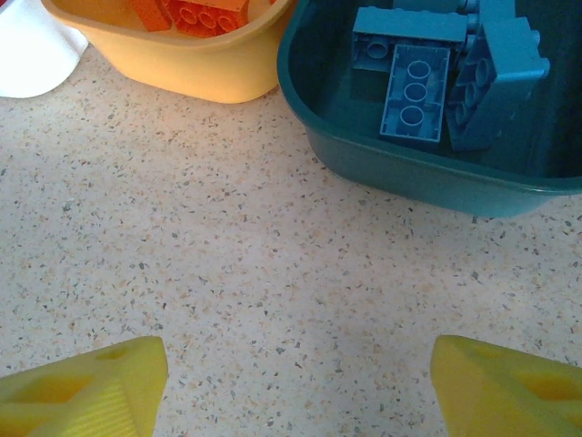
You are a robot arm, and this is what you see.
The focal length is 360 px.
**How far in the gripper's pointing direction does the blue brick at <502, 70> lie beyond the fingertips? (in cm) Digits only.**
9.6

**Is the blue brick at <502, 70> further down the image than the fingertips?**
no

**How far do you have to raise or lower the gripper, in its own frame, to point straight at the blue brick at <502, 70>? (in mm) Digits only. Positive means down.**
-64

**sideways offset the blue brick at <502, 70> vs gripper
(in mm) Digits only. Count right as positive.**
+88

